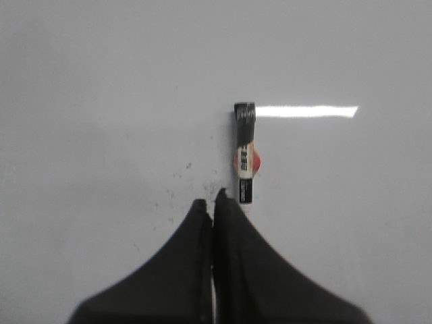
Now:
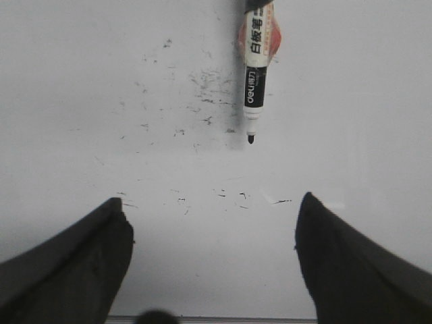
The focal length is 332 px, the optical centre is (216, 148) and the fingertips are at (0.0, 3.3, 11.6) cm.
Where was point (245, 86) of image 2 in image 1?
[239, 190]
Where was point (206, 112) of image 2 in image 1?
[213, 208]
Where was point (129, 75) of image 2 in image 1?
[163, 185]
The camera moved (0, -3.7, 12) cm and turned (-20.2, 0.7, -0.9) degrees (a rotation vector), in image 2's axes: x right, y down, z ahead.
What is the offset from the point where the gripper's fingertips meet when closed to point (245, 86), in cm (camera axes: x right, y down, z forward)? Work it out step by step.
Same point in image 1: (239, 190)
Lens distortion: small
Without the rotation = (239, 190) rotated by (20.2, -0.7, 0.9) degrees = (236, 72)
Parallax in y = 72 - 86 = -14 px
Pixels from centre = 72 - 148 = -76 px
Depth = (focal length * move down - pixels from centre * move ahead) / parallax = (332 * (-3.7) - (-76) * 12) / (-14) = (-1228.4 - (-912)) / (-14) = -316.4 / (-14) = 22.6 cm
Right of the camera = (x - centre x) * depth / focal length = (245 - 216) * 22.6 / 332 = 2.0 cm
Down from the camera = (y - centre y) * depth / focal length = (86 - 148) * 22.6 / 332 = -4.2 cm
Offset = (right, down, depth) - fingertips = (2.0, -4.2, 22.6) - (0.0, 3.3, 11.6) = (2.0, -7.5, 11.0) cm
Would the fingertips close on that exact spot? no
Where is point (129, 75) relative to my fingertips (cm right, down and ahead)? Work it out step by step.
Same point in image 1: (163, 185)
Lens distortion: small
Without the rotation = (163, 185) rotated by (20.2, -0.7, 0.9) degrees = (158, 65)
Parallax in x = 158 - 129 = 29 px
Pixels from centre = 158 - 216 = -58 px
Depth = (focal length * move right - pixels from centre * move ahead) / parallax = (332 * 0 - (-58) * 12) / 29 = (0 - (-696)) / 29 = 696 / 29 = 24.0 cm
Right of the camera = (x - centre x) * depth / focal length = (129 - 216) * 24.0 / 332 = -6.3 cm
Down from the camera = (y - centre y) * depth / focal length = (75 - 148) * 24.0 / 332 = -5.3 cm
Offset = (right, down, depth) - fingertips = (-6.3, -5.3, 24.0) - (0.0, 3.3, 11.6) = (-6.3, -8.6, 12.4) cm
Would the fingertips close on that exact spot? no
